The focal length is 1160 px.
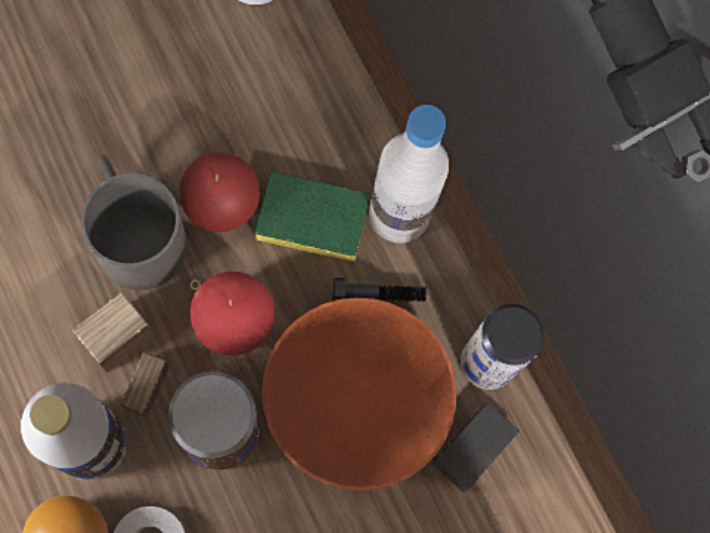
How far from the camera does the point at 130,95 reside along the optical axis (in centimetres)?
116.0

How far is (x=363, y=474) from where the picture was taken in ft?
3.439

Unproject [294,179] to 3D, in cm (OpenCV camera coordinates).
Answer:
(-5.9, -8.4, 112.0)

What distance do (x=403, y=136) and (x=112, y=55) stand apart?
1.223 feet

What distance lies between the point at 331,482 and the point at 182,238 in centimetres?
26.4

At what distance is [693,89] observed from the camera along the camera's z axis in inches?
40.97

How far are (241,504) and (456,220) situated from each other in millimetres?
1024

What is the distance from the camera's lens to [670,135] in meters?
1.247

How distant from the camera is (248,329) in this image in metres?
1.038

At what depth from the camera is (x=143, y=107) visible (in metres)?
1.158

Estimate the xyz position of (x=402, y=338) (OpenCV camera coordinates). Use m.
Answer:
(0.044, 0.068, 1.085)

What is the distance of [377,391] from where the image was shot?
109.0 cm

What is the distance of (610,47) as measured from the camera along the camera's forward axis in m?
1.043

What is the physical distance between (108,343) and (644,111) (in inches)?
20.51

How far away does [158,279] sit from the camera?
1.089 metres

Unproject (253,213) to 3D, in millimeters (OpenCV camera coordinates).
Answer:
(-97, -50, 1099)
